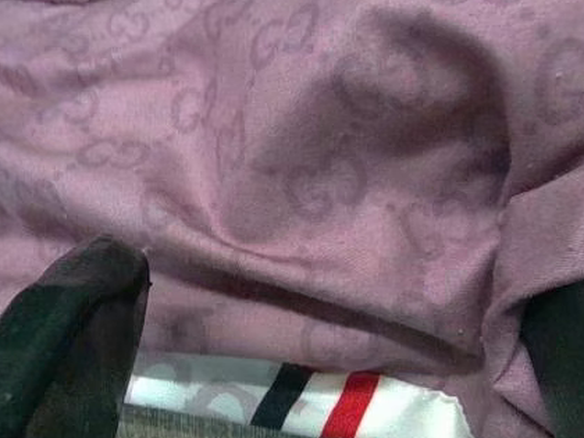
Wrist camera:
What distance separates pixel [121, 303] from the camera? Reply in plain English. Close to 8.1 centimeters.
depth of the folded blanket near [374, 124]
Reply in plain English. Looks like 9.4 centimeters.
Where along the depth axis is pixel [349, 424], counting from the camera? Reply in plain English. Looks like 13.9 centimeters.
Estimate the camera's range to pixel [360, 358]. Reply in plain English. Roughly 12.4 centimeters.
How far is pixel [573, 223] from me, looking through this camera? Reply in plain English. I'd say 7.8 centimeters.
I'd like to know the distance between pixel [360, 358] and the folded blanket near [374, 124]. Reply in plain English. Estimated: 5.5 centimeters.
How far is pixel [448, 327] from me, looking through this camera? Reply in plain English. Close to 10.5 centimeters.
